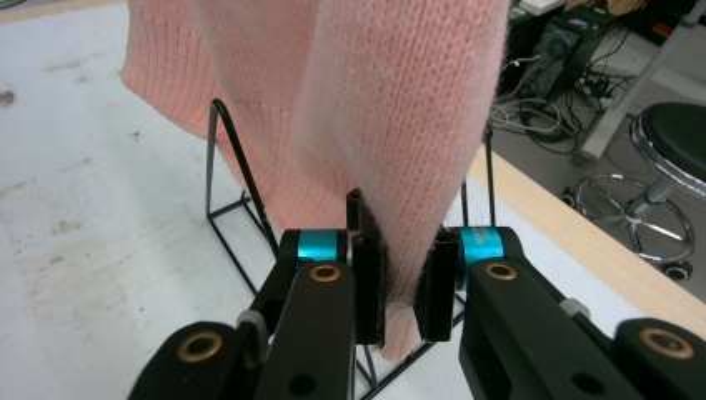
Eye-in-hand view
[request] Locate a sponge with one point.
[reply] I can't see the sponge here.
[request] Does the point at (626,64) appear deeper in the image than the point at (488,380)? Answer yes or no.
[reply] Yes
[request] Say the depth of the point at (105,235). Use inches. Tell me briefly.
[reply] Roughly 11.4 in from the viewpoint.
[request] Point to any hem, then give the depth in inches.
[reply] (375,100), 2.7 in
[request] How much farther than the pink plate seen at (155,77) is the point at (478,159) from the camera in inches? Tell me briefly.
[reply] This image doesn't seem to have a pink plate in it.
